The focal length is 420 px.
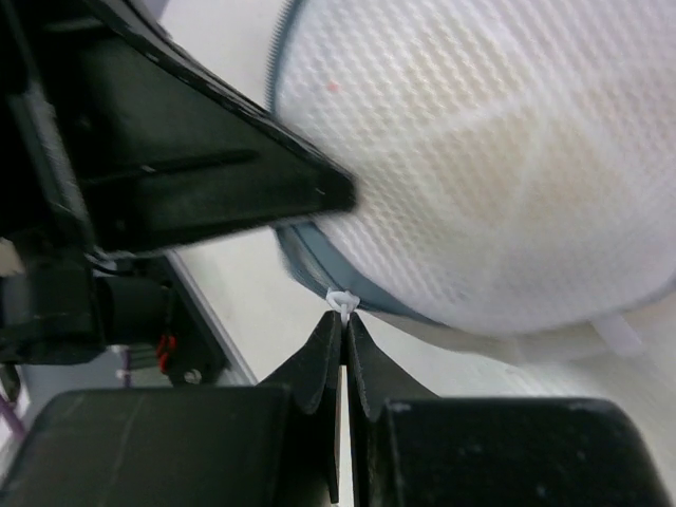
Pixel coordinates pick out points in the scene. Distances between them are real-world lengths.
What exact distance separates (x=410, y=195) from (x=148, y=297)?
0.322 metres

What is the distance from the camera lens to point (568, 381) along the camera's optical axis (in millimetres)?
209

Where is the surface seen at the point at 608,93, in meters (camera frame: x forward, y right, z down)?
(0.106, 0.068, -0.043)

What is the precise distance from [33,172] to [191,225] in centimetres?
4.3

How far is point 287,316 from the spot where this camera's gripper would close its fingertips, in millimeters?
183

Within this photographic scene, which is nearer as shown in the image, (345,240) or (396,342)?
(345,240)

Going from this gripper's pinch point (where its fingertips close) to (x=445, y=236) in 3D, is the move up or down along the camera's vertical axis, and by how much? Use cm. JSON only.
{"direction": "up", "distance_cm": 2.5}

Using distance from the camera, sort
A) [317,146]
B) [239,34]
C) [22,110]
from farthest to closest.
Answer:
1. [239,34]
2. [317,146]
3. [22,110]

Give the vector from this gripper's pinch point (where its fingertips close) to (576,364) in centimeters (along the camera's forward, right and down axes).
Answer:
(5.8, 11.7, 3.5)

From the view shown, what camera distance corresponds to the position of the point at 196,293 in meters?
0.394

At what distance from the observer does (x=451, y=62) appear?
11.5cm

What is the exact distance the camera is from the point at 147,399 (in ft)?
0.113

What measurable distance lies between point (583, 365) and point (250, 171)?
18.5cm

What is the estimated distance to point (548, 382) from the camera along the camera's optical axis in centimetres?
21.5

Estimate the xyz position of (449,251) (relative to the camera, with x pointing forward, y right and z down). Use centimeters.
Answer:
(13.0, 3.2, -0.3)

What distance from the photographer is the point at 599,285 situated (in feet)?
0.418

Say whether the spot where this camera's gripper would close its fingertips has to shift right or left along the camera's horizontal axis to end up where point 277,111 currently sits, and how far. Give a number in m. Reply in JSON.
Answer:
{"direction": "left", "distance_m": 0.022}

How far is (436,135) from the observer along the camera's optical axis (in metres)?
0.120

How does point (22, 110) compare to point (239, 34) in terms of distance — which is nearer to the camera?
point (22, 110)

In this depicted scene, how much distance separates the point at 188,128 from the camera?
120 mm

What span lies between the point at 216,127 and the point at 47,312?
0.254 meters

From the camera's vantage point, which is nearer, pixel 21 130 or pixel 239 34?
pixel 21 130

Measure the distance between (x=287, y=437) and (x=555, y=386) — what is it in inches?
8.36

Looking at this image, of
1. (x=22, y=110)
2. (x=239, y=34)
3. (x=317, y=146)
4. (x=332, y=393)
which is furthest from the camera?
(x=239, y=34)

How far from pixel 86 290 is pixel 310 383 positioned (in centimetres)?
30.0

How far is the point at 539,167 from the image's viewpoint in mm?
114

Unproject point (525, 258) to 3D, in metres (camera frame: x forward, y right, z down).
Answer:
(0.125, 0.054, -0.001)
